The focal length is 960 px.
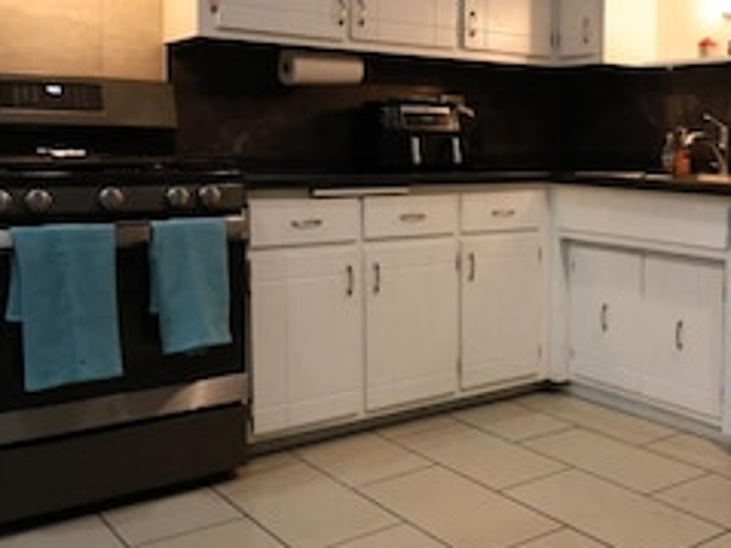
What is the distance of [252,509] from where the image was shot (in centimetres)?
292

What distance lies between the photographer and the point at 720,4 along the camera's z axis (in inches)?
145

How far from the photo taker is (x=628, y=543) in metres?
2.48

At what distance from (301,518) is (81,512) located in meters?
0.63

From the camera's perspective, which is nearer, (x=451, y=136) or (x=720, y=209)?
(x=720, y=209)

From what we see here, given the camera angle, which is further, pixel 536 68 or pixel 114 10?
pixel 536 68

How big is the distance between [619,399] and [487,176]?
1.01 m

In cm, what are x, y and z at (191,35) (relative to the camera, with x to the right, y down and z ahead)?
(-57, -82, 340)

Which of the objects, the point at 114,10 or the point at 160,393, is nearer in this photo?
the point at 160,393

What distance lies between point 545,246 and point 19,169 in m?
1.96

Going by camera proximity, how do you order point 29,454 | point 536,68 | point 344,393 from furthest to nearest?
point 536,68, point 344,393, point 29,454

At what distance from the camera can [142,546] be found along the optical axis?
2.70m

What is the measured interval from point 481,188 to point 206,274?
3.83ft

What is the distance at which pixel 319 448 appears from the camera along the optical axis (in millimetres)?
3444

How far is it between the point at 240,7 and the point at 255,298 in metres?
1.00

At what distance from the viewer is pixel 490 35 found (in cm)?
392

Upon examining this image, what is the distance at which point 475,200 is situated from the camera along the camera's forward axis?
363 cm

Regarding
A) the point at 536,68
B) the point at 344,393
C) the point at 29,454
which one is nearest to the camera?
the point at 29,454

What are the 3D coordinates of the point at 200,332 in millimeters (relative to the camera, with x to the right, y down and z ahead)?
(-457, 162, 2956)

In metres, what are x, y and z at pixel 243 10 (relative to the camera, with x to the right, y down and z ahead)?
(-0.40, -0.91, 3.37)

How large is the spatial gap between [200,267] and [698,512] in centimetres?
160

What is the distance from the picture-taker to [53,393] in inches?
112

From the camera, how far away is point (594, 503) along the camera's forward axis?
2.76 m
